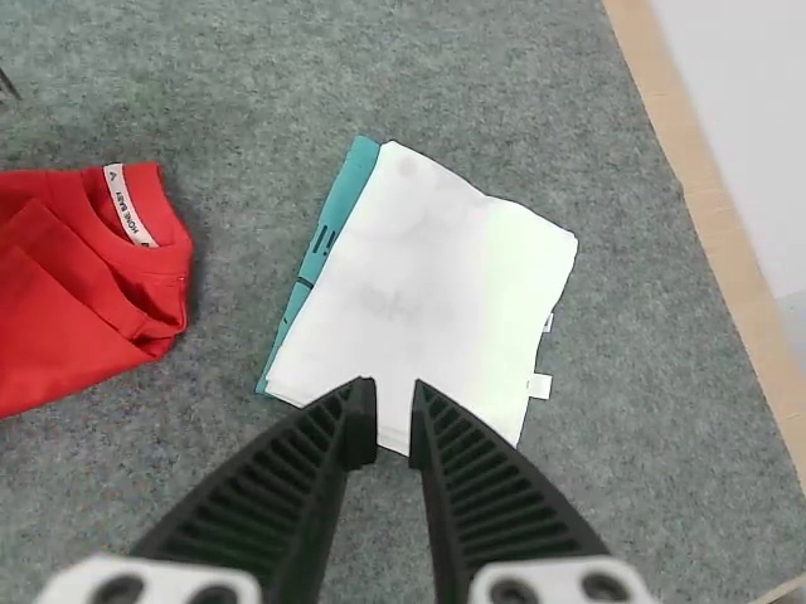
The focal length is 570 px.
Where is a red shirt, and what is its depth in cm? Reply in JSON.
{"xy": [96, 248], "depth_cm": 30.0}
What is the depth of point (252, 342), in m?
0.329
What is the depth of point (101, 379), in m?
0.291
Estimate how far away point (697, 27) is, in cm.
48.6
